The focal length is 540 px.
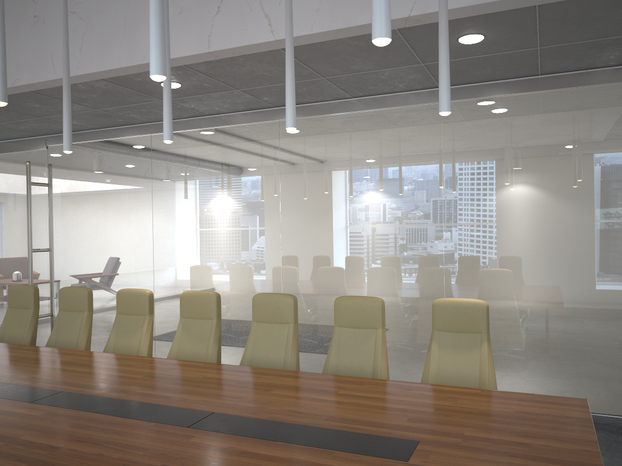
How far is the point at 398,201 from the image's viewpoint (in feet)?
20.1

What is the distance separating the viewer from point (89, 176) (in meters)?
7.98

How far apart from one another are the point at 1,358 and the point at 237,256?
9.78 ft

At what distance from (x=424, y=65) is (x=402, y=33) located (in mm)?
914

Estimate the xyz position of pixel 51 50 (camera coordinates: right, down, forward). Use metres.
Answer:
(-2.55, -1.80, 5.29)

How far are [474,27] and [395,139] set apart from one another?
2.09 m

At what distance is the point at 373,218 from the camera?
6.24m

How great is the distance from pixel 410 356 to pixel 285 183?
254cm

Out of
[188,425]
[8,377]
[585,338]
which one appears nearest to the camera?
[188,425]

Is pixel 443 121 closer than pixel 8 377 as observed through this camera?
No

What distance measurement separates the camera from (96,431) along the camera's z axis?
290cm

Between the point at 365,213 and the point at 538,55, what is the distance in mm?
2438

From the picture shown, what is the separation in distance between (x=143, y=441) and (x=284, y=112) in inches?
185

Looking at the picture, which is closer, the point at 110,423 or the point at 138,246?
the point at 110,423

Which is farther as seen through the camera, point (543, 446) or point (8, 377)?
point (8, 377)

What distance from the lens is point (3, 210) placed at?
8.73m

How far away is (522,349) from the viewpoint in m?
5.62

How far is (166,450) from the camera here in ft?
8.65

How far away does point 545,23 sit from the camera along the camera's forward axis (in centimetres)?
410

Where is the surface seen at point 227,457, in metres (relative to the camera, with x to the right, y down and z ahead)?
(-0.39, 1.06, 2.54)

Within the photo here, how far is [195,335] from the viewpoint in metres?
5.06

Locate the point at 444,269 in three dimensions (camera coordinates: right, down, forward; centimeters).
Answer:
(147, 40, 593)

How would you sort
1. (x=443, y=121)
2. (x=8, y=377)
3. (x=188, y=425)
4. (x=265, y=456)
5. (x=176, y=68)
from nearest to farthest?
(x=265, y=456)
(x=188, y=425)
(x=8, y=377)
(x=176, y=68)
(x=443, y=121)
